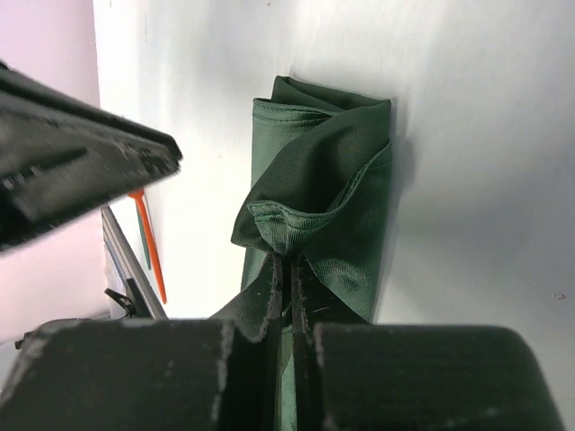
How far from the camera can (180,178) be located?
33.1 cm

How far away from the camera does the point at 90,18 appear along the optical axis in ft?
1.74

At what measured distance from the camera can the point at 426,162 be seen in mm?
136

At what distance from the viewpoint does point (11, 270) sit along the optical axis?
2.127ft

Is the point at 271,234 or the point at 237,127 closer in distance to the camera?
the point at 271,234

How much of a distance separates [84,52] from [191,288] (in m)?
0.44

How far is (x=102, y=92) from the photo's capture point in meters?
0.53

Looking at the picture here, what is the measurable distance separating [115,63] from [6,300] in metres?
0.54

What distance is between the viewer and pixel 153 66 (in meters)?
0.34

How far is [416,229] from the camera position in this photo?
145 millimetres

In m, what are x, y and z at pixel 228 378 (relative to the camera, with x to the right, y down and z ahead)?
(-0.007, 0.018, 0.037)

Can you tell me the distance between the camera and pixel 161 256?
41.7 cm

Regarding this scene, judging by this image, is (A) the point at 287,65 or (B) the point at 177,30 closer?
(A) the point at 287,65

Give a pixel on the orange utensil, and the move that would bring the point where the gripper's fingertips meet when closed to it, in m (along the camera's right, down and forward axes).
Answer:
(150,248), offset (-0.170, 0.033, 0.278)

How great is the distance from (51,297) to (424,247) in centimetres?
81.9

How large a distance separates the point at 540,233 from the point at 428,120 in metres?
0.06

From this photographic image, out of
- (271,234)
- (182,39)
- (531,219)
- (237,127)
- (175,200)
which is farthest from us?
(175,200)

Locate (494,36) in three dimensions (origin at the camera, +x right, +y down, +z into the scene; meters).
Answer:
(0.064, -0.054, 0.111)
